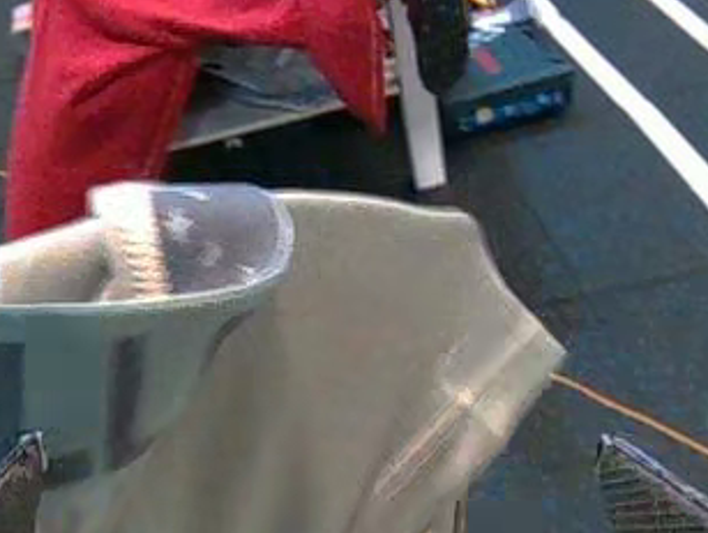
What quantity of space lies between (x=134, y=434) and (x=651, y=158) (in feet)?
4.49

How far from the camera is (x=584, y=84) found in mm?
1600

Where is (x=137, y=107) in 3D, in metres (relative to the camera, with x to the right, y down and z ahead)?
(-0.256, -0.186, 1.101)

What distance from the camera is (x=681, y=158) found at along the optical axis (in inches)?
54.88

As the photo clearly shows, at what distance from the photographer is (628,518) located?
0.360ft

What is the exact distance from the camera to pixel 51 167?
112.4 cm

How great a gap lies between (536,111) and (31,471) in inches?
58.57

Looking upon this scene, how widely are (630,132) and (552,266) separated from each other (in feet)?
1.09

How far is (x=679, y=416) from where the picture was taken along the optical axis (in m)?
1.02

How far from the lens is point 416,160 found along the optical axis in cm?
141.2

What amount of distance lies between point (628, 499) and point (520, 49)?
5.128ft

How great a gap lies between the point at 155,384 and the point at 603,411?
3.185 ft

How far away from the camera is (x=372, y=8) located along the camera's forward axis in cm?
108.9

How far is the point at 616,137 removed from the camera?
1460 millimetres

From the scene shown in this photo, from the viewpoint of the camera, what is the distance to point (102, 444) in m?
0.12

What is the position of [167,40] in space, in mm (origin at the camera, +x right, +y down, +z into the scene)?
(-215, -258, 1083)

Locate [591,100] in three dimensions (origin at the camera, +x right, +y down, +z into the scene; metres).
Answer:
(0.370, -0.258, 1.557)
